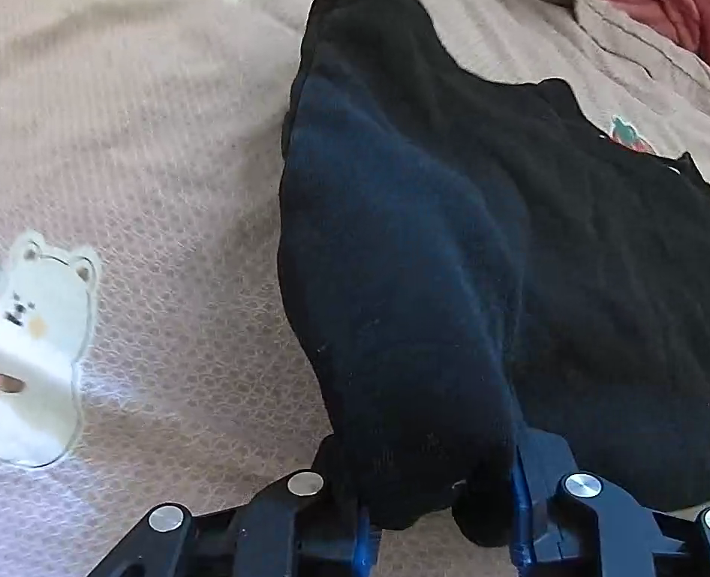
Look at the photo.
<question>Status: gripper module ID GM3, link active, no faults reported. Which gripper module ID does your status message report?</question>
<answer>Module GM3</answer>
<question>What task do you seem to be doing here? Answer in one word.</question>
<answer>folding</answer>
<question>How much distance separates the camera from the black garment at (593,274), in inches? Roughly is fine.</question>
<answer>7 in.</answer>
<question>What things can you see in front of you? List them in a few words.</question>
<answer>dark garment, printed bedding, gripper jaws, reddish fabric</answer>
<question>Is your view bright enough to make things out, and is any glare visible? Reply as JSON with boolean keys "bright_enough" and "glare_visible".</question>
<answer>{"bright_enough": true, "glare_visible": true}</answer>
